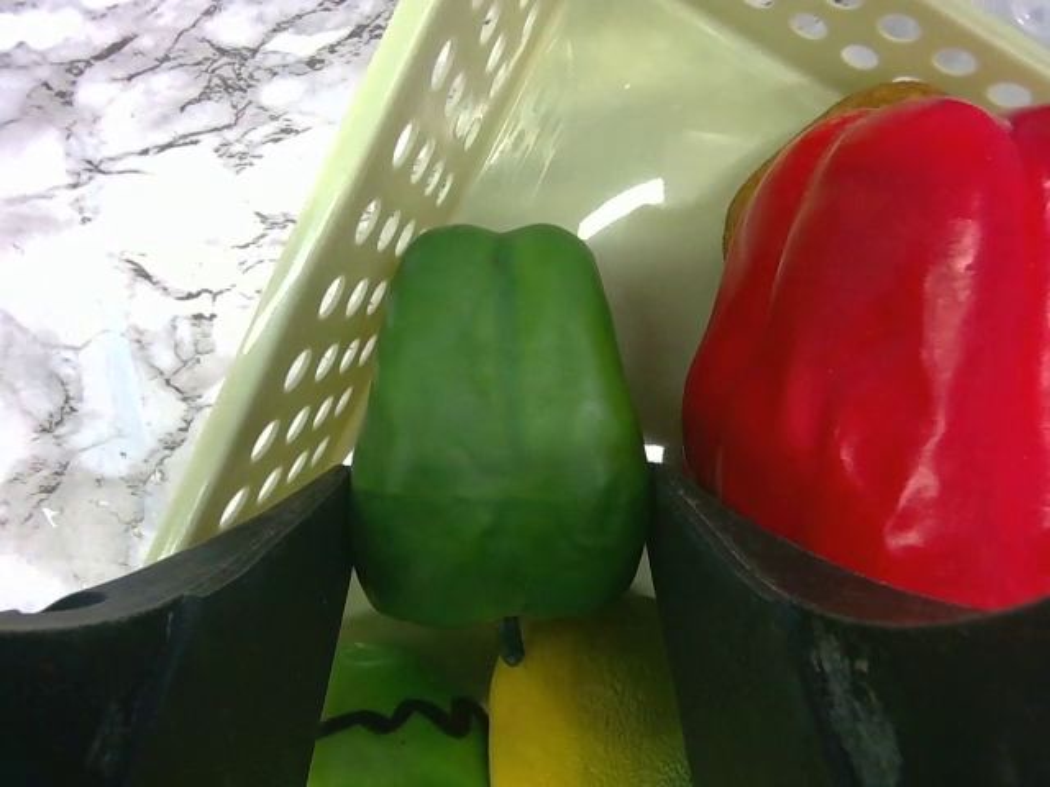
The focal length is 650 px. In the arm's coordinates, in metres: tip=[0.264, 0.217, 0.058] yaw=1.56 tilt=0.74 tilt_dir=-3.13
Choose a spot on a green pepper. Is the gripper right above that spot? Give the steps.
Green pepper: at (501, 471)
Going straight down, the gripper lands at: (503, 482)
Gap right in the image: about 0.001 m
Gap up in the image: about 0.009 m
Image right, in the arm's axes = (cos(yaw), sin(yaw)) = (cos(1.56), sin(1.56)) = (0.011, 1.000)
Image up, in the arm's axes = (-sin(yaw), cos(yaw)) = (-1.000, 0.011)
Move = gap right * image right + gap up * image up = 0.001 * (0.011, 1.000) + 0.009 * (-1.000, 0.011) = (-0.009, 0.001) m
Goal = tip + move = (0.264, 0.217) + (-0.009, 0.001) = (0.255, 0.218) m
Distance to move = sqrt((-0.009)^2 + 0.001^2) = 0.009 m
Lined up (within 0.02 m)? 0.009 < 0.02, so yes
